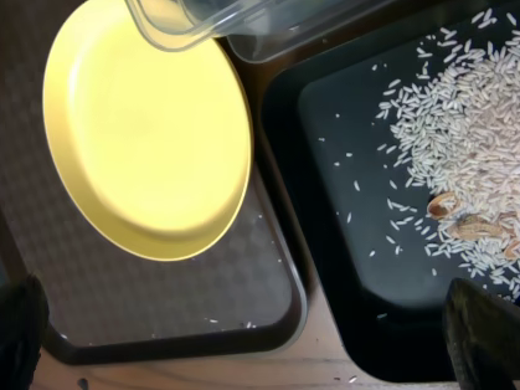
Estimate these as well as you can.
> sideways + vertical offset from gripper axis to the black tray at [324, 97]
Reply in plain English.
Adjust 0.050 m right and 0.008 m up.
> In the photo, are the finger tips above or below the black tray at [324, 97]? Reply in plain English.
The finger tips appear below the black tray at [324, 97] in the photo.
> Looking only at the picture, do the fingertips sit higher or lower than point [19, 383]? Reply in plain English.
In the picture, the fingertips appear higher than point [19, 383].
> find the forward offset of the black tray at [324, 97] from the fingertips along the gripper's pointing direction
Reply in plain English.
Still 0.164 m.
